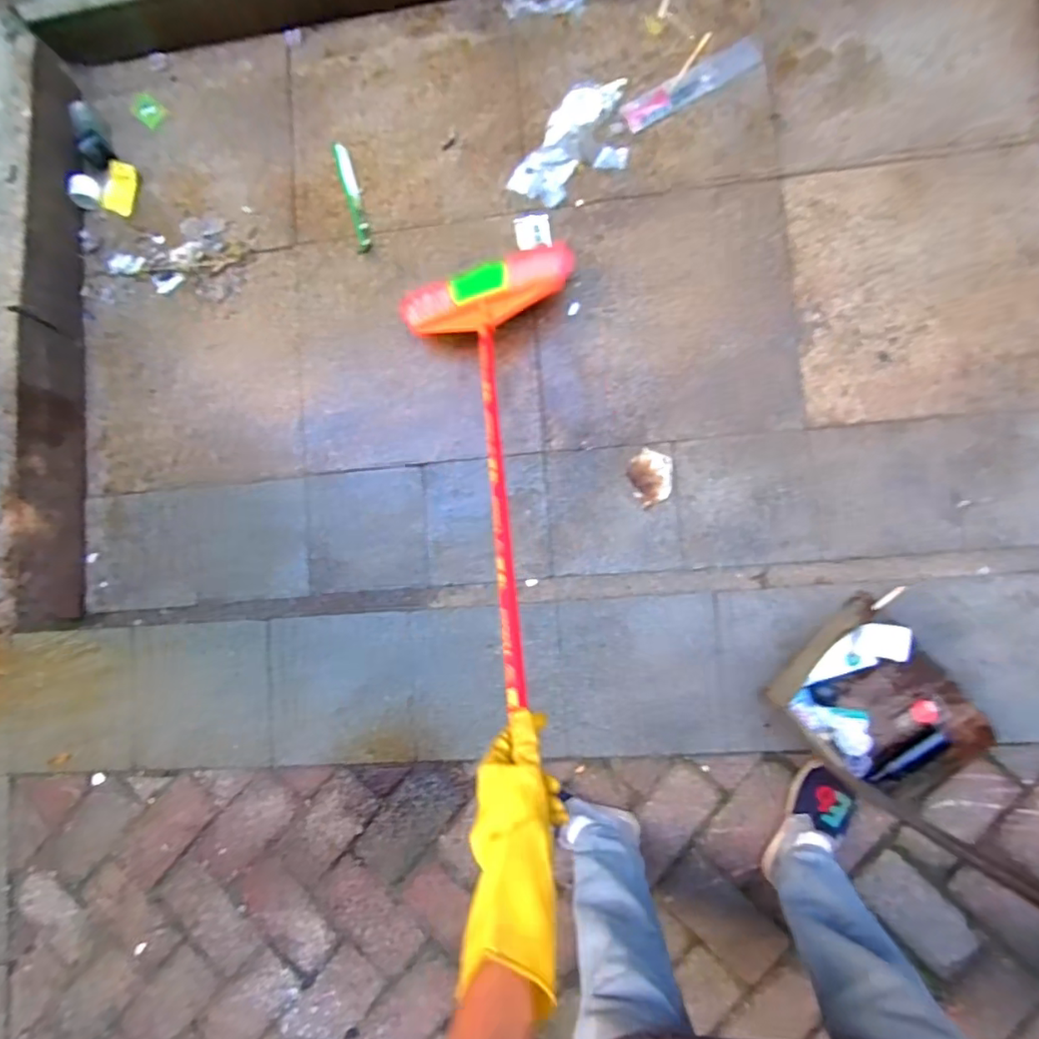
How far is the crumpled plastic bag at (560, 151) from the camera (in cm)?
113.3
